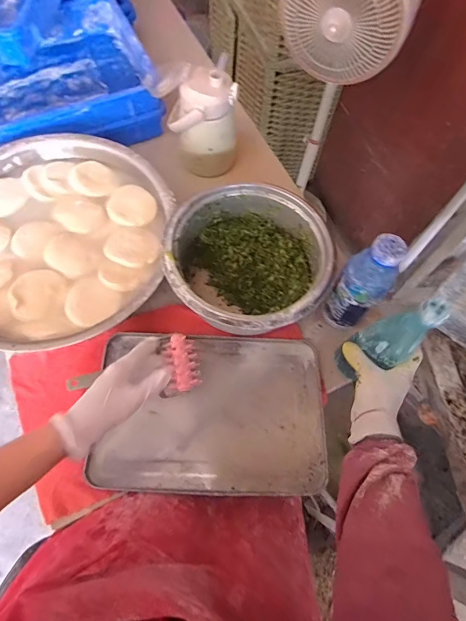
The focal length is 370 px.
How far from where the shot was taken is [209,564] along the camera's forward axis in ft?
1.641

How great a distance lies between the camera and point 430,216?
1.098m

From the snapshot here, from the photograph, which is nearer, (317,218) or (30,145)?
(317,218)

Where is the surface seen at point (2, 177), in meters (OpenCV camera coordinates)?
(-0.396, -0.228, 0.640)

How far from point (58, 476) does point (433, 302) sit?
54.6 cm

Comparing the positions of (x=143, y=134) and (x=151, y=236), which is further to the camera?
(x=143, y=134)

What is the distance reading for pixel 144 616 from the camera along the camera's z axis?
0.378 metres

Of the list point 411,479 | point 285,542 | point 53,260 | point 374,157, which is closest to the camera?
point 411,479

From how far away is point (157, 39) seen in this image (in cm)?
107.4

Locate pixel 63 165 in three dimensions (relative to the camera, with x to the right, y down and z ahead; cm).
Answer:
(-29.6, -25.4, 65.1)

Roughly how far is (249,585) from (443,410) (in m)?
0.349

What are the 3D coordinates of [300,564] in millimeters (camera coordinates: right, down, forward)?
(94, 352, 517)

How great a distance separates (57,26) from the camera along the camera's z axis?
0.792 metres

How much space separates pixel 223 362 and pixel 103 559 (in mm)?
304

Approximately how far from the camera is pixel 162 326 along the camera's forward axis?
636 mm

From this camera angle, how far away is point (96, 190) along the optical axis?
0.641 meters

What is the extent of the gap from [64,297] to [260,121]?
42.06 inches

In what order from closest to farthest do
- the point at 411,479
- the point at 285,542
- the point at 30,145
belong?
the point at 411,479 < the point at 285,542 < the point at 30,145

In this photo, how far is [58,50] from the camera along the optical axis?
2.643 ft

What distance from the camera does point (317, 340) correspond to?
63.4cm

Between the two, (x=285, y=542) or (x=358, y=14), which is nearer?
(x=285, y=542)

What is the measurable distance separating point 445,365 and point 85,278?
1.810 feet

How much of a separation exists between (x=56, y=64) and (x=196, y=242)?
1.752 feet
